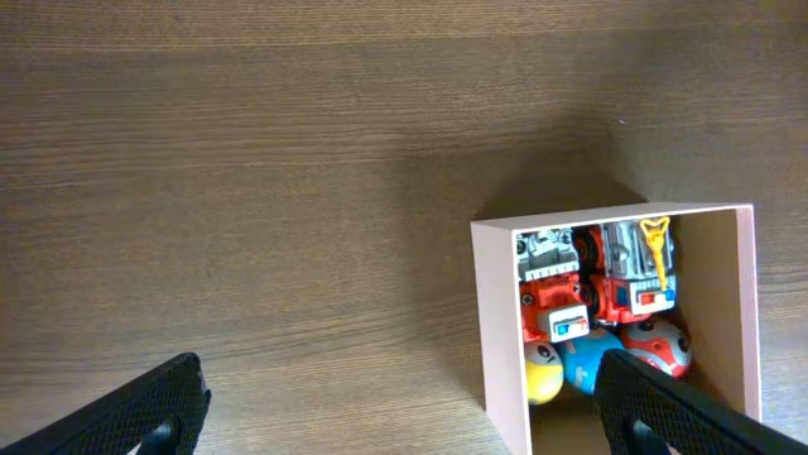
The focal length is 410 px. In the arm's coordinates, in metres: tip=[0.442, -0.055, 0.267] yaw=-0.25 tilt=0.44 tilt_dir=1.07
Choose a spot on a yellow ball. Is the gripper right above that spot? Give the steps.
Yellow ball: at (543, 360)
Spot straight below the gripper: (368, 256)
Gap right in the picture: about 0.144 m
Gap up in the picture: about -0.083 m
Picture right, in the arm's axes = (cos(yaw), sin(yaw)) = (cos(-0.25), sin(-0.25)) = (0.969, -0.247)
Picture up, in the arm's axes = (-sin(yaw), cos(yaw)) = (0.247, 0.969)
Move = gap right * picture right + gap up * picture up = 0.144 * (0.969, -0.247) + (-0.083) * (0.247, 0.969) = (0.119, -0.116) m
New position = tip + move = (0.442, -0.055) + (0.119, -0.116) = (0.561, -0.171) m
Length of the move = sqrt(0.119^2 + (-0.116)^2) = 0.166 m
Lined up (within 0.02 m)? 0.166 >= 0.02, so no
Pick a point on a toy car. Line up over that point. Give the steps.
Toy car: at (553, 309)
Spot straight below the gripper: (368, 256)
Gap right in the picture: about 0.137 m
Gap up in the picture: about -0.033 m
Picture right, in the arm's axes = (cos(yaw), sin(yaw)) = (cos(-0.25), sin(-0.25)) = (0.969, -0.247)
Picture up, in the arm's axes = (-sin(yaw), cos(yaw)) = (0.247, 0.969)
Move = gap right * picture right + gap up * picture up = 0.137 * (0.969, -0.247) + (-0.033) * (0.247, 0.969) = (0.125, -0.066) m
New position = tip + move = (0.442, -0.055) + (0.125, -0.066) = (0.567, -0.121) m
Length of the move = sqrt(0.125^2 + (-0.066)^2) = 0.141 m
Lined up already (within 0.02 m)? 0.141 >= 0.02, so no
